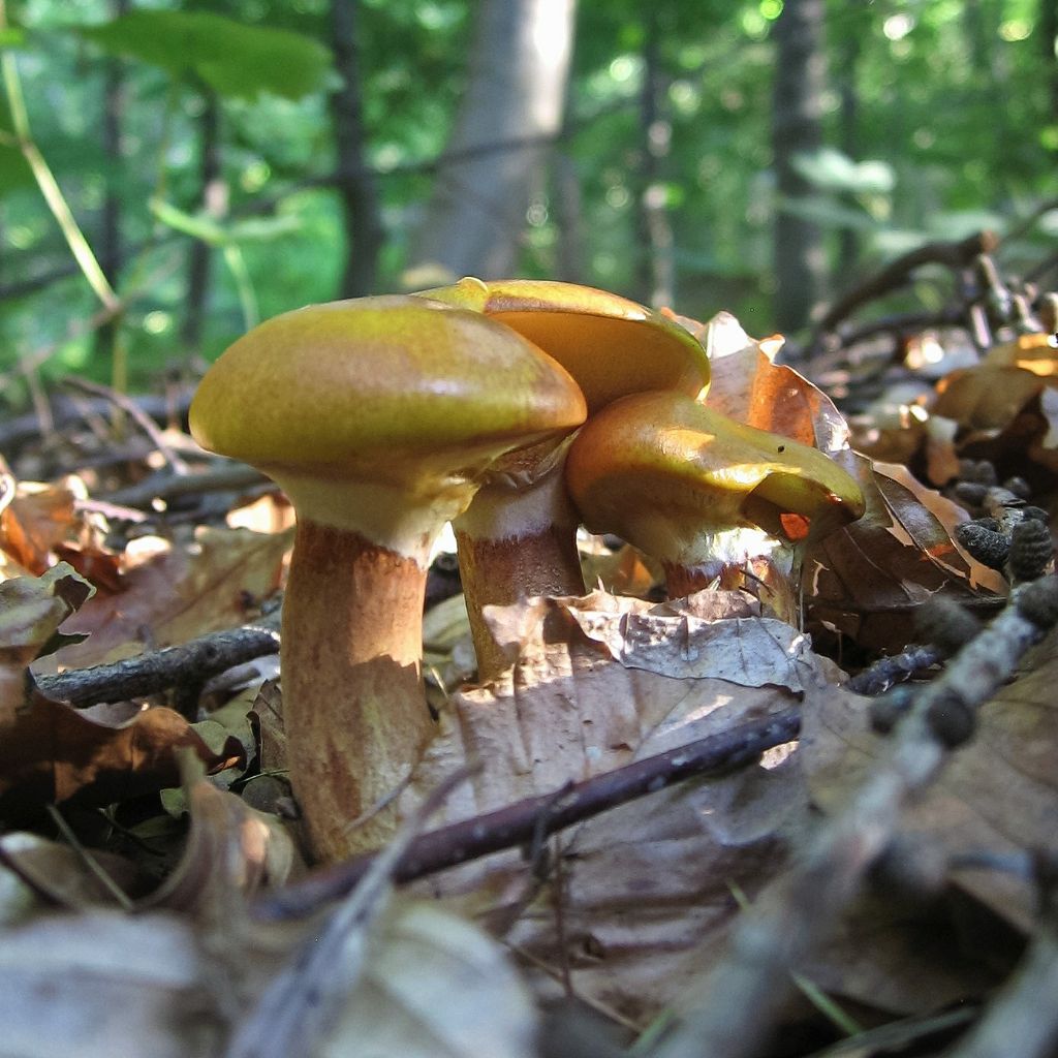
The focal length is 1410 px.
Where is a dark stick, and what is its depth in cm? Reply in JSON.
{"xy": [536, 814], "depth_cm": 20.9}
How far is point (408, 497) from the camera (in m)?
0.24
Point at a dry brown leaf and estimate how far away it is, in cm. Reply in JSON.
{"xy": [607, 729], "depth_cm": 23.8}
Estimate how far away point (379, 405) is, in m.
0.21
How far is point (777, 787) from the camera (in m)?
0.23
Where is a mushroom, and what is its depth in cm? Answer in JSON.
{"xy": [368, 512], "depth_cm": 24.4}
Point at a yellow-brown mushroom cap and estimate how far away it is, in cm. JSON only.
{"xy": [380, 392], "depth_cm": 21.2}
